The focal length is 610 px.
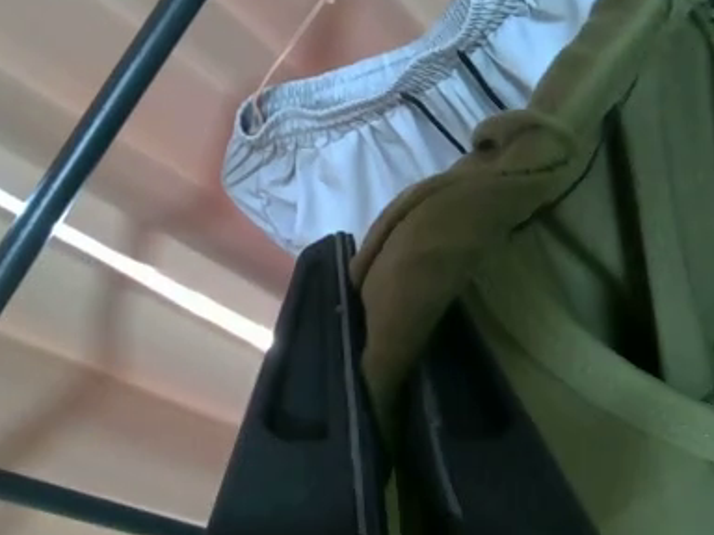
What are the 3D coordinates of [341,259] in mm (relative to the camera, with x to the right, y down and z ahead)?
(-3, -2, 113)

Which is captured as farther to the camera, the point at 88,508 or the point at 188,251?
the point at 188,251

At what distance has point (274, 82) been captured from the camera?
1.952 feet

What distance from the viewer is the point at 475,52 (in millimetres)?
426

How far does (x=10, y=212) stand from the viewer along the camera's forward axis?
48.1 cm

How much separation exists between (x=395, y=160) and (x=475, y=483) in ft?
1.50

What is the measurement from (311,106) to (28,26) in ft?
0.79

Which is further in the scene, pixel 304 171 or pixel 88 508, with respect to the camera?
pixel 304 171

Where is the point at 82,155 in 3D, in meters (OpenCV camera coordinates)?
(-0.160, -0.065, 0.345)

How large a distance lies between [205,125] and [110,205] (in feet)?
0.41

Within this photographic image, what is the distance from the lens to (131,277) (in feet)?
1.83

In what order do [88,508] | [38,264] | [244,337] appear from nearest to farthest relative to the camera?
1. [88,508]
2. [38,264]
3. [244,337]

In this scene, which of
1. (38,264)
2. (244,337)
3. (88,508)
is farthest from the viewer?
(244,337)

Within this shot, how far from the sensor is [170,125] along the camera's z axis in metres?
0.56

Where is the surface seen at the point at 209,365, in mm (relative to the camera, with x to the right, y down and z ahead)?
(-166, 108, 664)

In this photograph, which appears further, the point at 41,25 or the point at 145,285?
the point at 145,285

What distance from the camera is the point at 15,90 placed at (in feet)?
1.62

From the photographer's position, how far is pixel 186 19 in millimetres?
357

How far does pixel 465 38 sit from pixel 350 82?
0.10 meters

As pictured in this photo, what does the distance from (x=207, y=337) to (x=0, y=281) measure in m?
0.30

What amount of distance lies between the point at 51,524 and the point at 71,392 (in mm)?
166

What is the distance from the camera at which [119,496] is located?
0.62 metres

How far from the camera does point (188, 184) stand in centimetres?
59.2
